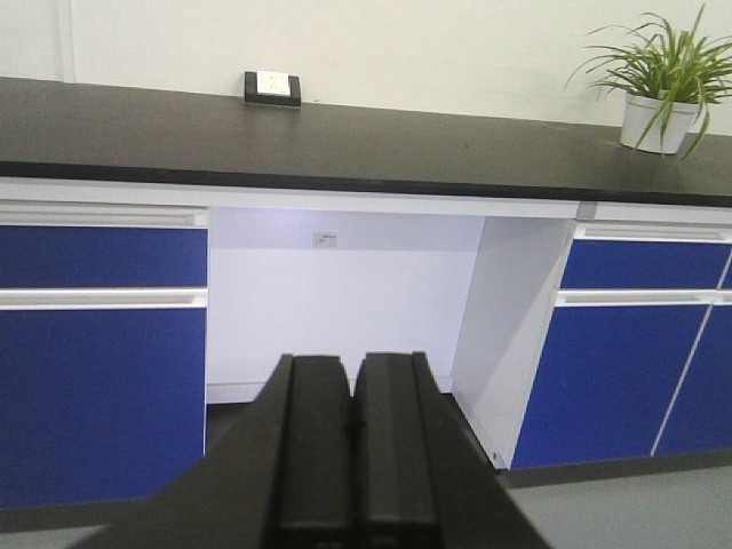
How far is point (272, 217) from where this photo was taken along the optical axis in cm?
131.3

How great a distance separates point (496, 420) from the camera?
1.368 metres

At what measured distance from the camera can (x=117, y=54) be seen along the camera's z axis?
142.7 cm

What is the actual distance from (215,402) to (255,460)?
1.494 m

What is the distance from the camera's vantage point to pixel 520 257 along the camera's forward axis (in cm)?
126.0

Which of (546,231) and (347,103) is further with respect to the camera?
(347,103)

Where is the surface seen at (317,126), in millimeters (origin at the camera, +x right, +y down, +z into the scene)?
(-75, -278, 1272)

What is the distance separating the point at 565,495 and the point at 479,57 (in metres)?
1.182

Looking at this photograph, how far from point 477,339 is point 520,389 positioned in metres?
0.222

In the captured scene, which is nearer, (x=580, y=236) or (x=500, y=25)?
(x=580, y=236)

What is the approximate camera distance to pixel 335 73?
5.126 feet

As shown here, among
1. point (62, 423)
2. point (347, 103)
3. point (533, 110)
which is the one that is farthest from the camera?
point (533, 110)

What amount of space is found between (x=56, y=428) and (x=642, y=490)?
1336 mm

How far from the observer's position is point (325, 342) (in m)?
1.488

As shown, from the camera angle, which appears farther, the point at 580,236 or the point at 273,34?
the point at 273,34

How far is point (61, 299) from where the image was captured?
3.040ft

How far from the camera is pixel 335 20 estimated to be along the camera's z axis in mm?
1503

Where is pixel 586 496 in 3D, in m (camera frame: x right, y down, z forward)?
(0.567, 0.594, 1.370)

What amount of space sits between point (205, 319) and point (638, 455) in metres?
1.102

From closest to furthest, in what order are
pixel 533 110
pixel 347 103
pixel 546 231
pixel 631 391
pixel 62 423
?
pixel 62 423 → pixel 546 231 → pixel 631 391 → pixel 347 103 → pixel 533 110

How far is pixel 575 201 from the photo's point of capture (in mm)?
1044

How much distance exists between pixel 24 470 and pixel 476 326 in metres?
1.033

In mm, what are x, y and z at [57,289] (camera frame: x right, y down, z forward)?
(-472, 65, 921)
